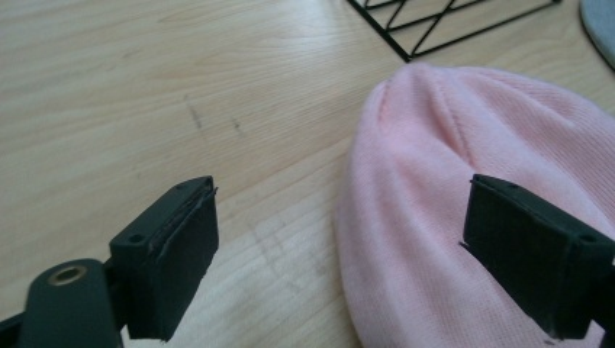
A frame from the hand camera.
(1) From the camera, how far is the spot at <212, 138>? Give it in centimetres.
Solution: 19.5 centimetres
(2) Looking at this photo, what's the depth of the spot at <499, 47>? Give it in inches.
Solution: 10.3 inches
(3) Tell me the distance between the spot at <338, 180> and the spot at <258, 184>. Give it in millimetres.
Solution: 47 millimetres
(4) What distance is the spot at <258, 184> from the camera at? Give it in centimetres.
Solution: 18.3 centimetres
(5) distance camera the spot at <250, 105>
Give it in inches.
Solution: 8.3 inches
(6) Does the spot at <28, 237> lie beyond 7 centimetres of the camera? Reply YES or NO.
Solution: YES
